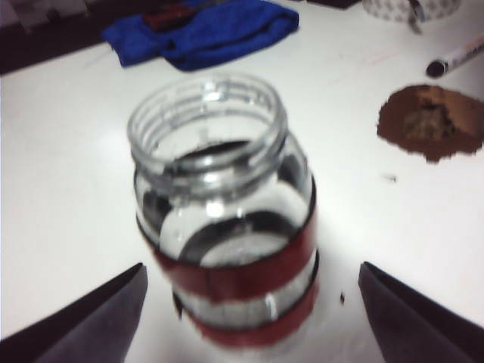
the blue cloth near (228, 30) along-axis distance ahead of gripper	0.356 meters
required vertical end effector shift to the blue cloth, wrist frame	Up by 0.023 meters
